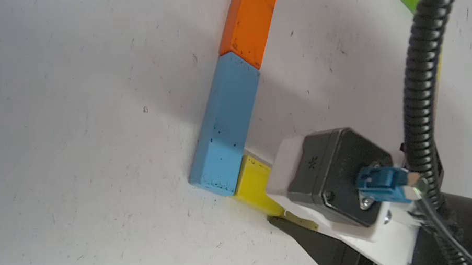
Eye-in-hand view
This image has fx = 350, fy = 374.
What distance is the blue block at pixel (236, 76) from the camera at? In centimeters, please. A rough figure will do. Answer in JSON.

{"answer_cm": 24}

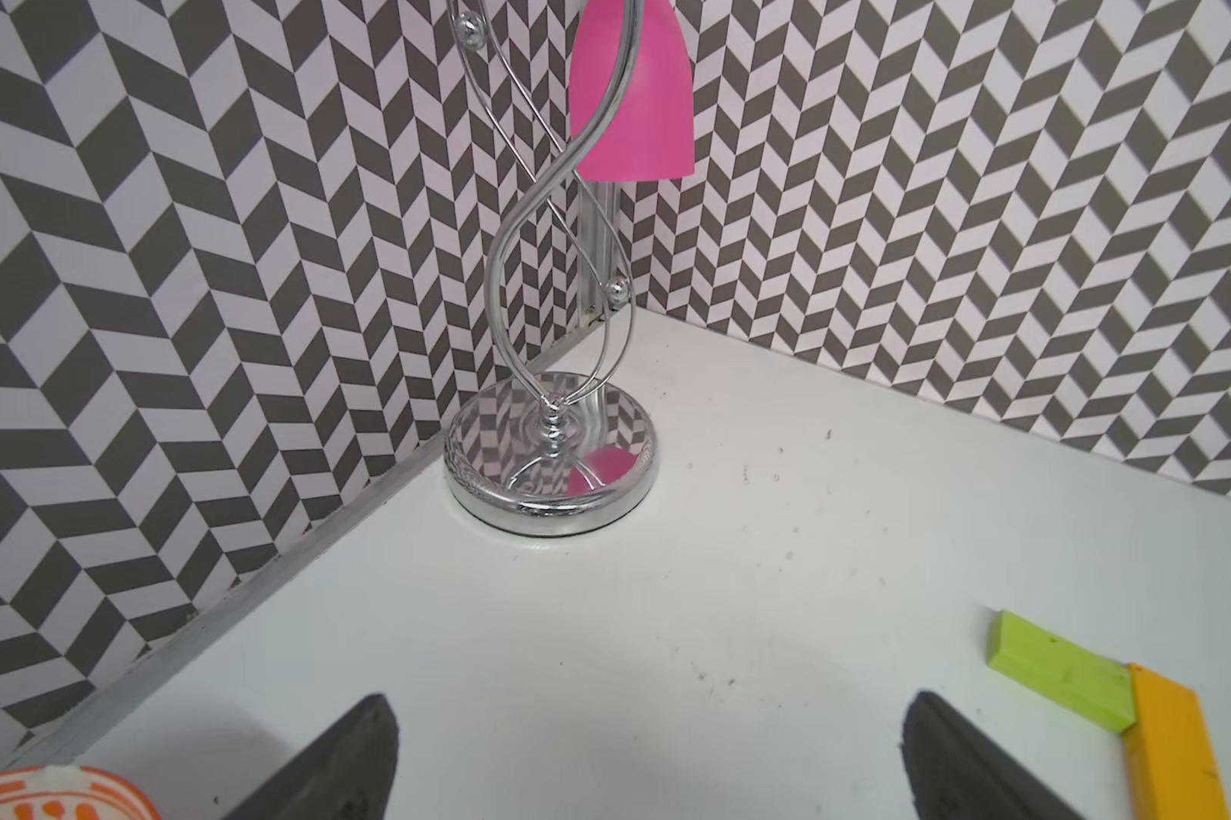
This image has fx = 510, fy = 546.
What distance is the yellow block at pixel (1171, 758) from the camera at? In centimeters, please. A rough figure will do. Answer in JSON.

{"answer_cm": 23}

